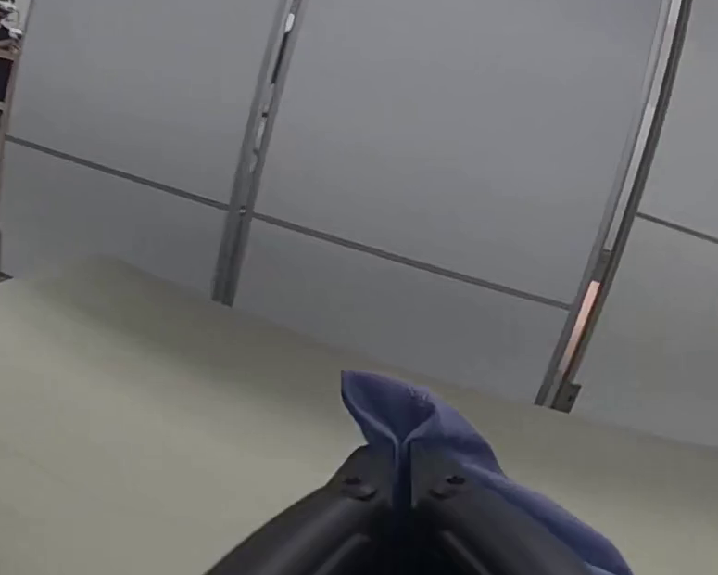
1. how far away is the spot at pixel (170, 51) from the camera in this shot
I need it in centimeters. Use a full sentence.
The spot at pixel (170, 51) lies at roughly 135.2 cm from the camera.
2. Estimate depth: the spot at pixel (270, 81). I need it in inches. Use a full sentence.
The camera sees the spot at pixel (270, 81) at a depth of 52.5 in.
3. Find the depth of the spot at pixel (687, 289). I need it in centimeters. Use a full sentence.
The range from the camera to the spot at pixel (687, 289) is 128.2 cm.
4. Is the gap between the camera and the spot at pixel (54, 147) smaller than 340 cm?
Yep
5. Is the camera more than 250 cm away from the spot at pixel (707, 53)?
Nope
